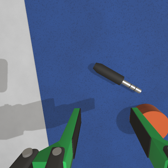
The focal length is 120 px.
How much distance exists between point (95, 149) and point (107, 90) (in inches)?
3.83

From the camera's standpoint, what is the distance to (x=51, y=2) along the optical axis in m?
0.147

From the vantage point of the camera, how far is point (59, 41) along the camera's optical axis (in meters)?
0.155

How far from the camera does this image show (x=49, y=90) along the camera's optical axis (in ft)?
0.563

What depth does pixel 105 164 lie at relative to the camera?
0.611 ft

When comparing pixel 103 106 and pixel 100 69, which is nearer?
pixel 100 69

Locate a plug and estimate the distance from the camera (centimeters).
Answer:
(114, 76), 14.2 centimeters

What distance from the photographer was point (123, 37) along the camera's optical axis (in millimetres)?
143

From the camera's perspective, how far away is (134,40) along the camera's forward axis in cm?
14.2

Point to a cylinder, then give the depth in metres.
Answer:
(155, 118), 0.134 metres

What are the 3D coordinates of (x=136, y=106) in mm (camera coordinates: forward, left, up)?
(159, -76, -32)

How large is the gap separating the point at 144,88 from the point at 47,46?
0.143 meters

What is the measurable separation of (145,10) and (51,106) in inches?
7.06

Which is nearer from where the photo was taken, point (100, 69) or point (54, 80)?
point (100, 69)

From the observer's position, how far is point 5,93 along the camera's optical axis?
184mm

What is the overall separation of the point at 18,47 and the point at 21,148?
0.159 m

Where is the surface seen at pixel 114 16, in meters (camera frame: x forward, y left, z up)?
(0.140, -0.037, 0.084)

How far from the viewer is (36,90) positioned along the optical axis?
176mm
